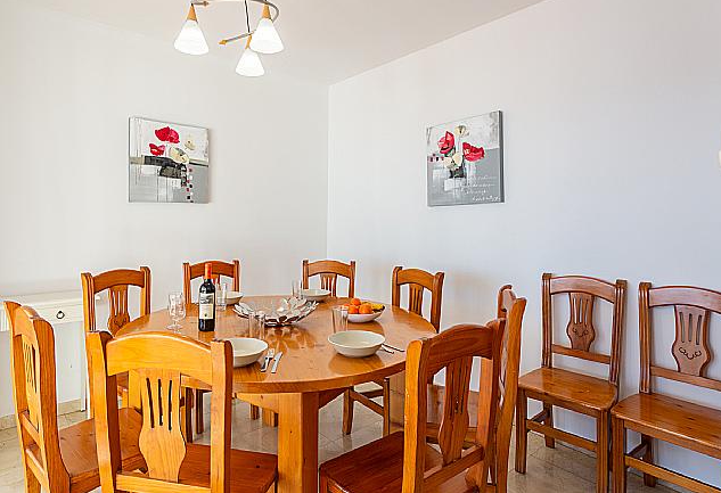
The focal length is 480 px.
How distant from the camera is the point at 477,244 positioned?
10.5ft

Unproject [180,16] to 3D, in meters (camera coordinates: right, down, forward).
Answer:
(-1.14, -1.46, 3.02)

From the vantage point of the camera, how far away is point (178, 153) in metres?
3.50

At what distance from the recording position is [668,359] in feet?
7.70

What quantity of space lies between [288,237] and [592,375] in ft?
8.50

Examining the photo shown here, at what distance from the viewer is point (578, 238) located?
8.80 feet

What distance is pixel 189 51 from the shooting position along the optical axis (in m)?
2.07

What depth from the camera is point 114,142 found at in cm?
323

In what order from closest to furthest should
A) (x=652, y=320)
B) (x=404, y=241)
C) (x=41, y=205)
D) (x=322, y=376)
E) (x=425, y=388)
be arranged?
(x=425, y=388) < (x=322, y=376) < (x=652, y=320) < (x=41, y=205) < (x=404, y=241)

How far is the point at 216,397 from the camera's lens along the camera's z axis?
3.80ft

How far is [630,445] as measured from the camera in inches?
98.4

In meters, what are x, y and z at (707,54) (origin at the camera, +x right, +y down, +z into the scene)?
(1.60, -0.89, 2.21)

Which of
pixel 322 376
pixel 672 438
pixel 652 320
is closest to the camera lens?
pixel 322 376

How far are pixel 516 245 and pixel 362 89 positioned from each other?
201 centimetres

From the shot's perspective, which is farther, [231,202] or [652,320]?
[231,202]

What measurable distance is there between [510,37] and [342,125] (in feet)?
5.79

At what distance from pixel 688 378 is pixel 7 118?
12.9ft

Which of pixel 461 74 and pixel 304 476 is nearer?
pixel 304 476

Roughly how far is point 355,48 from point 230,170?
1.36 meters

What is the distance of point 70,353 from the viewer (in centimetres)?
315

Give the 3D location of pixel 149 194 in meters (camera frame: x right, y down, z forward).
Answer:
(-1.50, -0.37, 3.37)

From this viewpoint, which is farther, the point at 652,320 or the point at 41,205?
the point at 41,205

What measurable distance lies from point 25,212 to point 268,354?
2.18 m
